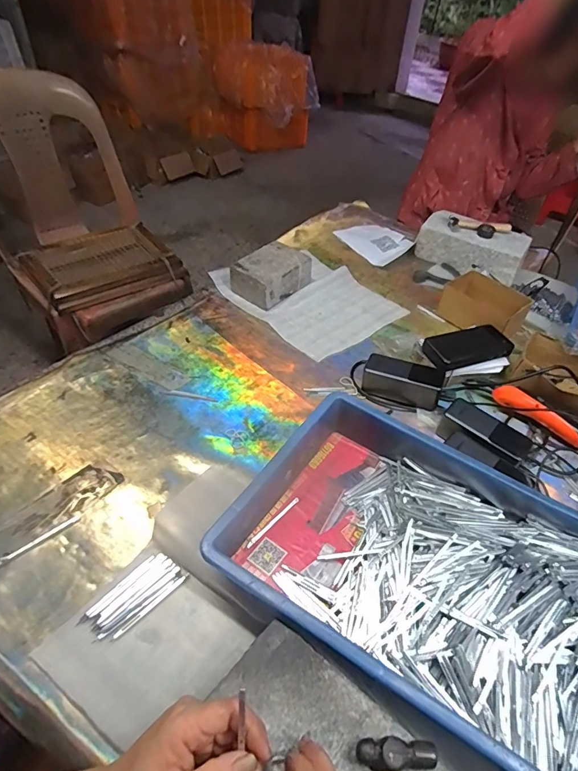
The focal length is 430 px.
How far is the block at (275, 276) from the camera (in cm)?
89.6
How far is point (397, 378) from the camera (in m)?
0.690
